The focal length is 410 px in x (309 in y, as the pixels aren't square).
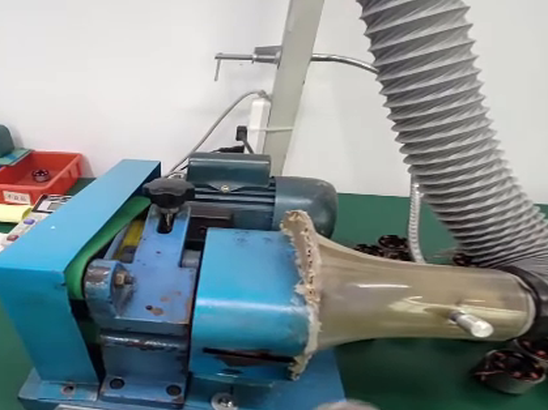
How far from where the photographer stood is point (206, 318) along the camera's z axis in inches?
10.00

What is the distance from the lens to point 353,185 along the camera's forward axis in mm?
993

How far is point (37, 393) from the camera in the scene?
0.941ft

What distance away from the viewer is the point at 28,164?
77.8 centimetres

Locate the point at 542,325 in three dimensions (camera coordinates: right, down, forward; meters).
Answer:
(0.187, 0.118, 0.350)

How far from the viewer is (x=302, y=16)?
23.13 inches

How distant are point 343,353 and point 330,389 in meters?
0.149

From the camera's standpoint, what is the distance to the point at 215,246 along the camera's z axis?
0.329m

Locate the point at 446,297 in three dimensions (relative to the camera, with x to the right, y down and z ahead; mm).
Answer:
(120, 90, 332)

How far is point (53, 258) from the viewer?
22.2 cm

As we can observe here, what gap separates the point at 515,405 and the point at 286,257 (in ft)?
1.116

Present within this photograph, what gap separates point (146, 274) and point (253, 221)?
0.200m

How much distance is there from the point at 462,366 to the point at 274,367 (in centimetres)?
31.8

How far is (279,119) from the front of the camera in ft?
2.220

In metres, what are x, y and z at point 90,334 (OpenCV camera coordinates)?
(-0.135, 0.130, 0.274)

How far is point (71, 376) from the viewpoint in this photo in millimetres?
299
